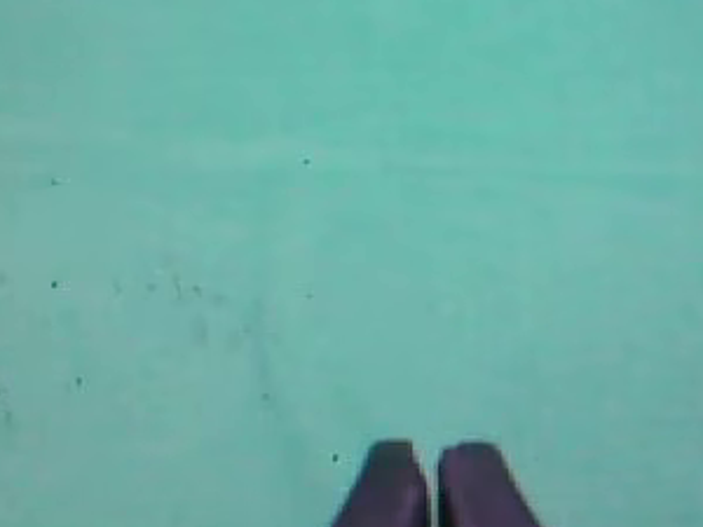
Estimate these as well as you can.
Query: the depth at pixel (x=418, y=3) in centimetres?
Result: approximately 47.8 centimeters
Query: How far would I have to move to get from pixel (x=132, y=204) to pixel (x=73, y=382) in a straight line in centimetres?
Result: approximately 7.9 centimeters
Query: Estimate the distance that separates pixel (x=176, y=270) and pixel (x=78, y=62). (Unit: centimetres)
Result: approximately 13.9 centimeters
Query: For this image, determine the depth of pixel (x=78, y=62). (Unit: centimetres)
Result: approximately 46.1 centimeters
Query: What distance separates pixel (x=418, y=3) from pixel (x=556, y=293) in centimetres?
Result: approximately 18.4 centimeters
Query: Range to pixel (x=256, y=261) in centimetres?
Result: approximately 36.3 centimeters
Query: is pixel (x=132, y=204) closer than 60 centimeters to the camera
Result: yep
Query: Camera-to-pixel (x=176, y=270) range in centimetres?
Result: approximately 36.3 centimeters
